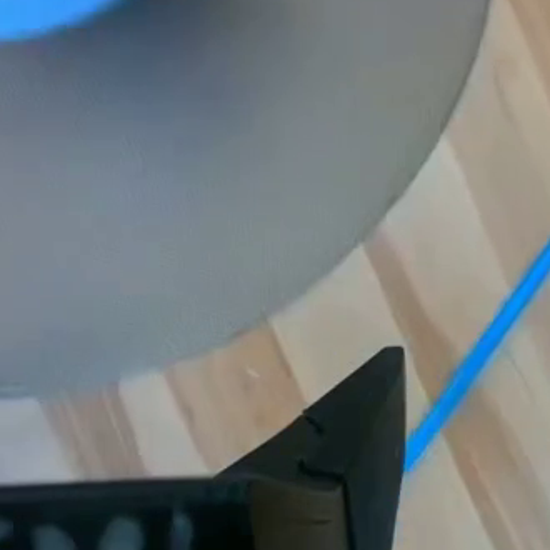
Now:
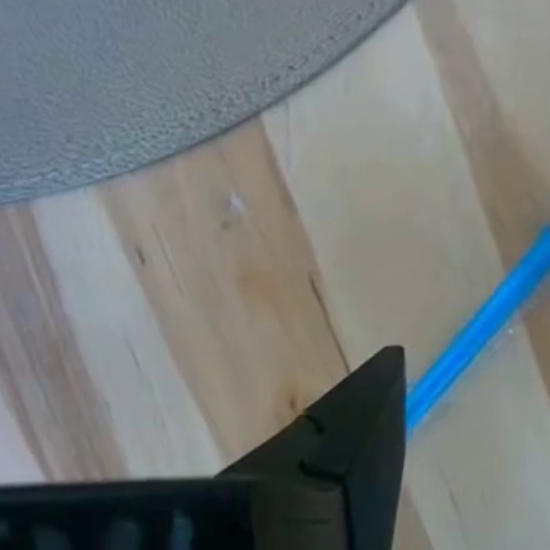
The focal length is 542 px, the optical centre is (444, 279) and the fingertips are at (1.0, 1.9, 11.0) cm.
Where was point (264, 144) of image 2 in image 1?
[271, 335]
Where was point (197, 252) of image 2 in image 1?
[227, 407]
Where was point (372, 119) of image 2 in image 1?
[340, 315]
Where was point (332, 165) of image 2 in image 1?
[315, 346]
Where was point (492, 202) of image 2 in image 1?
[419, 361]
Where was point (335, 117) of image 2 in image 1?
[316, 316]
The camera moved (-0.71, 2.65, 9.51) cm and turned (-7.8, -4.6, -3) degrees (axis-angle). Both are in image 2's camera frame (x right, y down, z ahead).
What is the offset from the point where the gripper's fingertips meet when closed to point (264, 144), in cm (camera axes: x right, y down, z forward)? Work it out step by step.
Match in image 1: (271, 335)
Lens distortion: small
With the camera's turn undone = (271, 335) rotated by (7.8, 4.6, 3) degrees = (318, 253)
Parallax in y = 253 − 144 = 109 px
Pixels from centre = 253 − 279 = -26 px
Depth = (focal length × move down − pixels from centre × move ahead) / parallax = (542 × 2.65 − (-26) × 9.51) / 109 = (1436.3 − (-247.26)) / 109 = 1683.56 / 109 = 15.4 cm
Right of the camera = (x − centre x) × depth / focal length = (264 − 444) × 15.4 / 542 = -5.1 cm
Down from the camera = (y − centre y) × depth / focal length = (144 − 279) × 15.4 / 542 = -3.8 cm
From the fingertips = (right, down, depth) − fingertips = (-5.1, -3.8, 15.4) − (1.0, 1.9, 11.0) = (-6.1, -5.7, 4.4) cm
Is that point where the fingertips would close? no
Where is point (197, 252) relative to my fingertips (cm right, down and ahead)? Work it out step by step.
Match in image 1: (227, 407)
Lens distortion: small
With the camera's turn undone = (227, 407) rotated by (7.8, 4.6, 3) degrees = (276, 319)
Parallax in x = 276 − 197 = 79 px
Pixels from centre = 276 − 444 = -168 px
Depth = (focal length × move right − pixels from centre × move ahead) / parallax = (542 × (-0.71) − (-168) × 9.51) / 79 = (-384.82 − (-1597.68)) / 79 = 1212.86 / 79 = 15.4 cm
Right of the camera = (x − centre x) × depth / focal length = (197 − 444) × 15.4 / 542 = -7.0 cm
Down from the camera = (y − centre y) × depth / focal length = (252 − 279) × 15.4 / 542 = -0.8 cm
From the fingertips = (right, down, depth) − fingertips = (-7.0, -0.8, 15.4) − (1.0, 1.9, 11.0) = (-8.0, -2.7, 4.4) cm
Is that point where the fingertips would close? no
